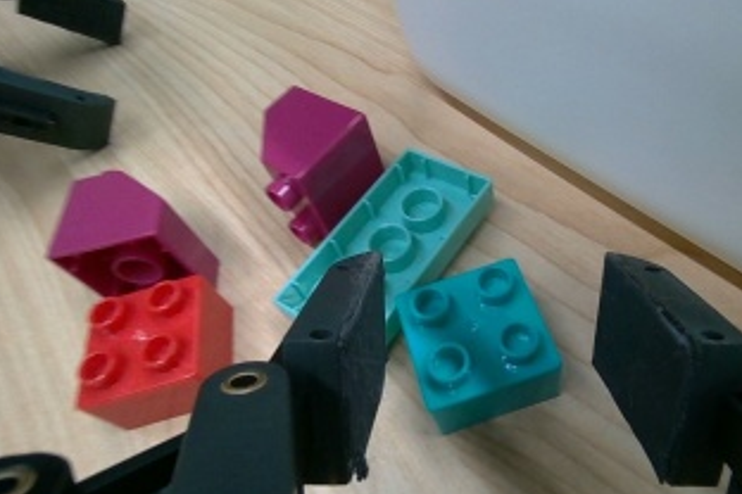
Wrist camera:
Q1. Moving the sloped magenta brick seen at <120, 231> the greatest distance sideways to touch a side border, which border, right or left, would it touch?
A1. right

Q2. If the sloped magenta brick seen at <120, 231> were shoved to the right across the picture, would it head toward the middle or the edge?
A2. the middle

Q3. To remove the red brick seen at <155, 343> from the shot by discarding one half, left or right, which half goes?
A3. left

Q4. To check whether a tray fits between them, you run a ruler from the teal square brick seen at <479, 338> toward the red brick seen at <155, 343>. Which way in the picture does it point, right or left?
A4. left

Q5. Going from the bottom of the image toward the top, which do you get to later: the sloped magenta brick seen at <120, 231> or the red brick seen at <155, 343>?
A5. the sloped magenta brick

